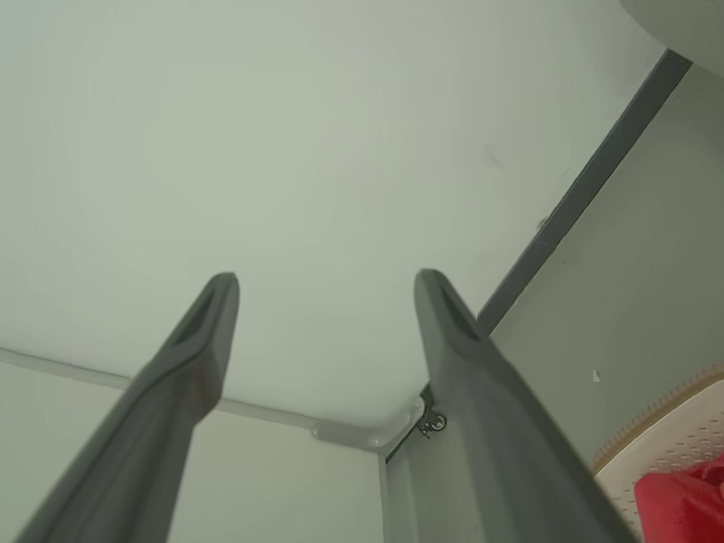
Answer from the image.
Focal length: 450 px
Query: Quick one: depth of the spot at pixel (x=65, y=241)?
Result: 71.5 cm.
Query: Quick one: depth of the spot at pixel (x=23, y=210)?
Result: 67.3 cm.
Query: Quick one: depth of the spot at pixel (x=592, y=447)?
Result: 63.8 cm.
Query: Quick one: depth of the basket at (x=702, y=417)?
Result: 39.4 cm.
Query: Quick one: depth of the spot at pixel (x=8, y=221)?
Result: 68.3 cm.
Query: Quick one: depth of the spot at pixel (x=689, y=142)?
Result: 62.5 cm.
